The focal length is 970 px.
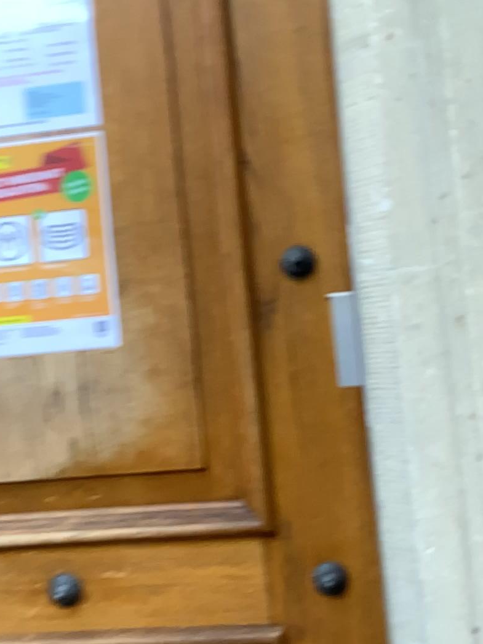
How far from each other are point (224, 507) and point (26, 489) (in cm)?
28

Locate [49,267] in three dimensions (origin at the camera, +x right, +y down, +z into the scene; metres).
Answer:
(-0.26, -0.07, 1.32)

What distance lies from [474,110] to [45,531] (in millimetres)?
799

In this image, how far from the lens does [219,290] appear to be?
1309 millimetres

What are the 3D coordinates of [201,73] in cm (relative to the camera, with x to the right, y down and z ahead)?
(-5, -33, 130)

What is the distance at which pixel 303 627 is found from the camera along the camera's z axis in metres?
1.28

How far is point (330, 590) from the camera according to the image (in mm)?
1272

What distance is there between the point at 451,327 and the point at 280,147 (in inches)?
18.8

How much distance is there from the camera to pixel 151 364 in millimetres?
1315

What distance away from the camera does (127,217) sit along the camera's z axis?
1317mm

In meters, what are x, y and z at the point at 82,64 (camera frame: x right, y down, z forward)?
(-0.22, -0.35, 1.32)

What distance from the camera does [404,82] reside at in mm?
888

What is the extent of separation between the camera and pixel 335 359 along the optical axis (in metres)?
1.03

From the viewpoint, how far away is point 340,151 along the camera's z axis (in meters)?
0.92

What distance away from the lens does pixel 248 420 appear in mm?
1306
